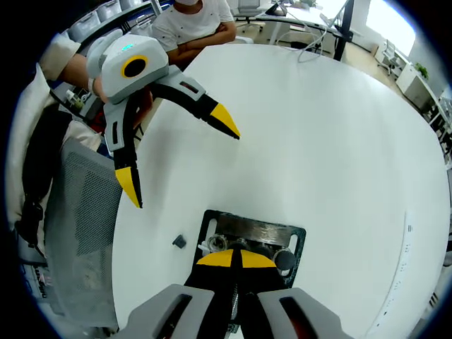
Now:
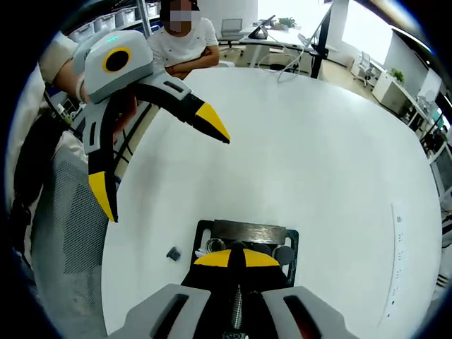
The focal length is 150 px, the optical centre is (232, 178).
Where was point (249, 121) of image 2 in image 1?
[265, 106]
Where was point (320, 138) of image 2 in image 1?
[339, 131]
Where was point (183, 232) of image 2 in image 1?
[190, 222]
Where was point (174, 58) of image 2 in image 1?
[187, 35]
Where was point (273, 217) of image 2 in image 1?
[281, 214]
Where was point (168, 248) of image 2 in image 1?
[174, 236]
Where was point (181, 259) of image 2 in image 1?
[186, 247]
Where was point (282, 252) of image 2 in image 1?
[284, 257]
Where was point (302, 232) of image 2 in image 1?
[308, 232]
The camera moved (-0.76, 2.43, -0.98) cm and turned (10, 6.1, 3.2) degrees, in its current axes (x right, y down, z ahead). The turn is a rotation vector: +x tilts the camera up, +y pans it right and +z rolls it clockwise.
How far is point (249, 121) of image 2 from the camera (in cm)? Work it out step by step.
In image 1: (265, 106)
Lens distortion: too large to triangulate
Estimated depth ≈ 27.9 cm
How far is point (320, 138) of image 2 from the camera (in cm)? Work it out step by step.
In image 1: (339, 131)
Lens distortion: too large to triangulate
Estimated depth ≈ 25.4 cm
